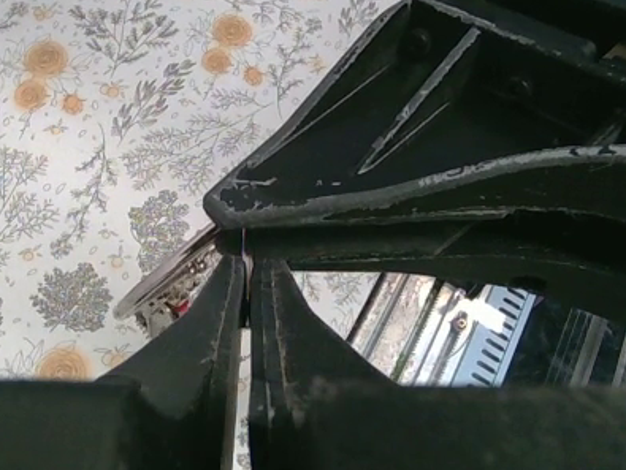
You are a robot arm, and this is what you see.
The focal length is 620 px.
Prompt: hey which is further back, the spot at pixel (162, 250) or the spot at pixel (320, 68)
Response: The spot at pixel (320, 68), by depth.

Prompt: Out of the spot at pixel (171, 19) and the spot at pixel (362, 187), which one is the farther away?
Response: the spot at pixel (171, 19)

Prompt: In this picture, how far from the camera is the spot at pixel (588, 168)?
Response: I'd estimate 13.0 cm.

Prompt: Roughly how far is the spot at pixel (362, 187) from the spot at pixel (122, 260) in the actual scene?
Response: Estimated: 40.3 cm.

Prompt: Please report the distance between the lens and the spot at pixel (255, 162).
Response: Around 15.0 cm.

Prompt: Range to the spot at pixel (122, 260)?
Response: Estimated at 50.6 cm.

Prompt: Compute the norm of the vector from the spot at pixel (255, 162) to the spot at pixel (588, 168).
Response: I get 7.3 cm.

